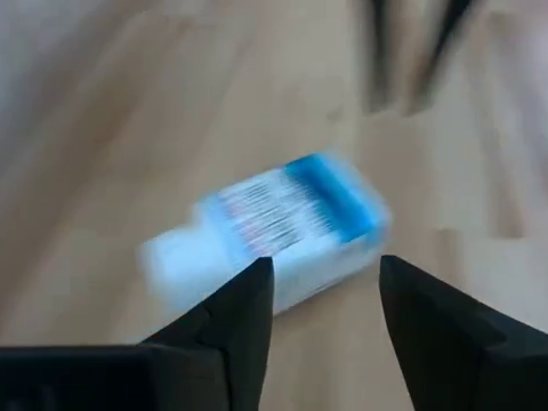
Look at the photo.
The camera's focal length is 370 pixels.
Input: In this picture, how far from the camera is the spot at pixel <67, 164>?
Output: Approximately 0.206 m
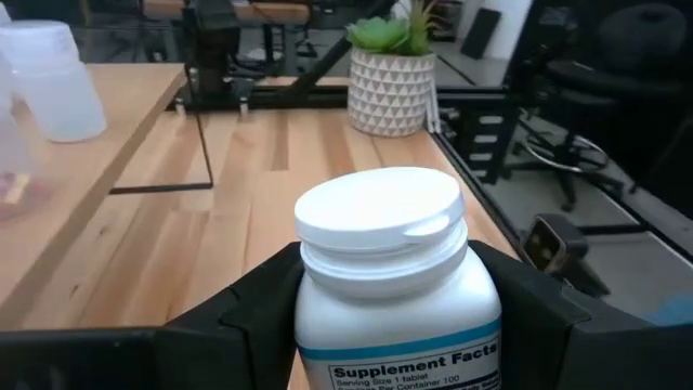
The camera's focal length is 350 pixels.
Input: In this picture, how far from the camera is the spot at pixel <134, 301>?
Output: Approximately 0.293 m
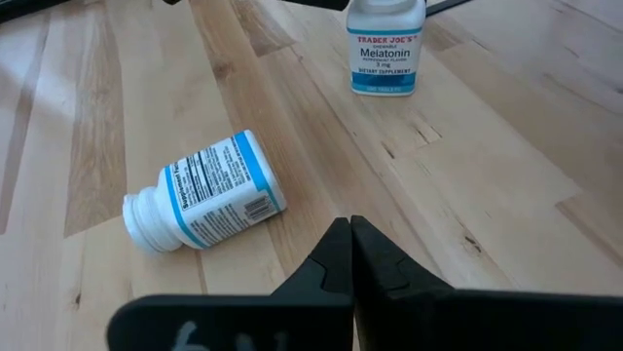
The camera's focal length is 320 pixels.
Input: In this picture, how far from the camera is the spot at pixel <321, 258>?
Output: Approximately 0.073 m
